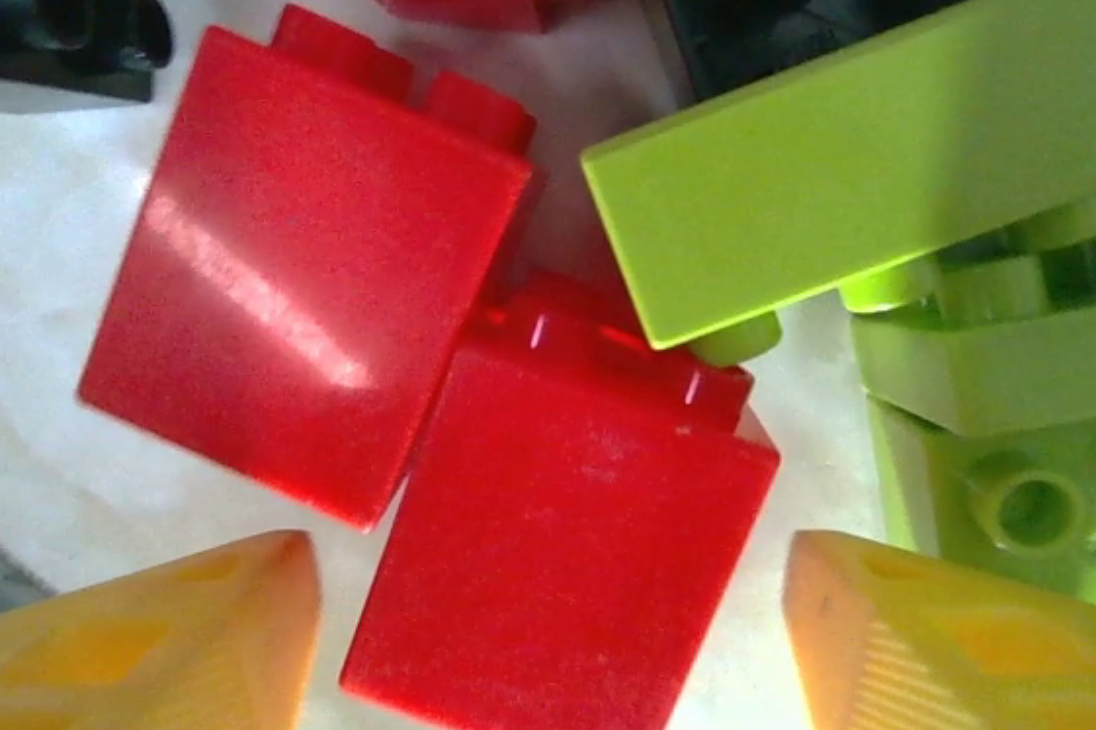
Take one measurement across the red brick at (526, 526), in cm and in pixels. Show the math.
True size ≈ 3.2 cm
Endpoints: (407, 484), (722, 596)
Size in pixels = √((722 − 407)² + (596 − 484)²) = 334 px
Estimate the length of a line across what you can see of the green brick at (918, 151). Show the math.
True size ≈ 1.9 cm
Endpoints: (874, 38), (954, 243)
Size in pixels = √((954 − 874)² + (243 − 38)²) = 220 px
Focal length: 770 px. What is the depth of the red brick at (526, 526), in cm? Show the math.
Depth = focal length × true size ÷ size in pixels = 770 × 3.2 ÷ 334 = 7.4 cm
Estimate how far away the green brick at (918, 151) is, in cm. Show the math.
Depth = focal length × true size ÷ size in pixels = 770 × 1.9 ÷ 220 = 6.7 cm
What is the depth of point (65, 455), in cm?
10.8
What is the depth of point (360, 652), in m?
0.076
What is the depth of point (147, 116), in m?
0.101
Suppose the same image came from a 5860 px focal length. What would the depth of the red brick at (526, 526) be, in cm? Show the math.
Depth = focal length × true size ÷ size in pixels = 5860 × 3.2 ÷ 334 = 56.1 cm
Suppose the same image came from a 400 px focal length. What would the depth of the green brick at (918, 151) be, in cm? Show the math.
Depth = focal length × true size ÷ size in pixels = 400 × 1.9 ÷ 220 = 3.5 cm
